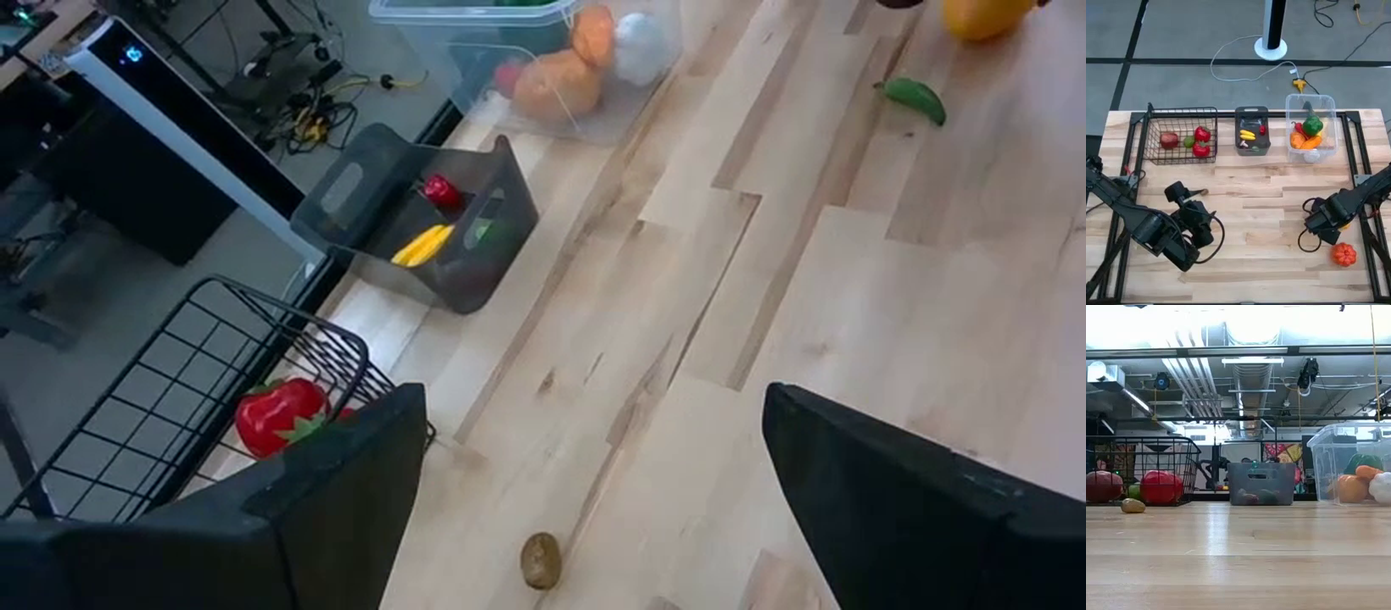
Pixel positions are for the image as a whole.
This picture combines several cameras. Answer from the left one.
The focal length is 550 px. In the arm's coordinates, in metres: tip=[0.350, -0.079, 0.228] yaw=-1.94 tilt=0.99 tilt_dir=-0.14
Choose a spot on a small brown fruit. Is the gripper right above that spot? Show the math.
Small brown fruit: pixel (542, 559)
Spot straight below the gripper: (715, 583)
Error right in the picture ≈ -0.095 m
Error up in the picture ≈ 0.017 m
Picture right, in the arm's axes = (cos(yaw), sin(yaw)) = (cos(-1.94), sin(-1.94)) = (-0.361, -0.933)
Picture up, in the arm's axes = (-sin(yaw), cos(yaw)) = (0.933, -0.361)
Move = error right · picture right + error up · picture up = -0.095 · (-0.361, -0.933) + 0.017 · (0.933, -0.361) = (0.050, 0.082) m
New position = tip + move = (0.350, -0.079) + (0.050, 0.082) = (0.400, 0.003) m
Length of the move = √(0.050² + 0.082²) = 0.096 m
Lined up (within 0.02 m)? 0.096 ≥ 0.02, so no
